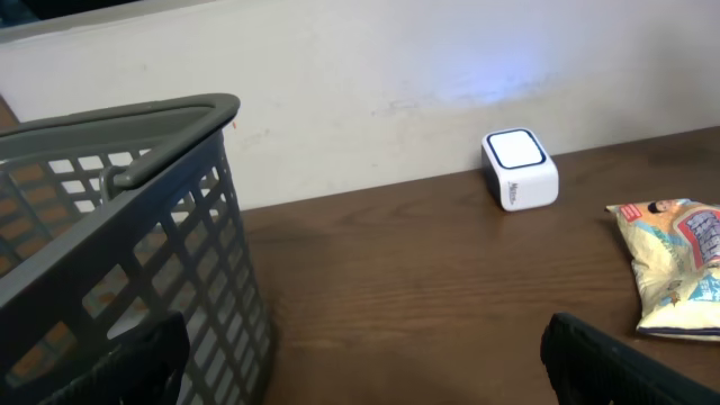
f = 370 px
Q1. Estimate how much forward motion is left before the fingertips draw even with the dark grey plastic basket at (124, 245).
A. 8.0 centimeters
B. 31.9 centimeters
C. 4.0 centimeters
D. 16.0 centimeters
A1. A

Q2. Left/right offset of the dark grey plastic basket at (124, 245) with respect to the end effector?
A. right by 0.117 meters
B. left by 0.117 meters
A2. B

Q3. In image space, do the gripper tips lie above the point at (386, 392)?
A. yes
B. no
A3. A

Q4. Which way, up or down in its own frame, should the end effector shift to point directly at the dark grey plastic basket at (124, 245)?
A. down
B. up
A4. A

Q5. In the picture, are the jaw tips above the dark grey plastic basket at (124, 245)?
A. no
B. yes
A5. A

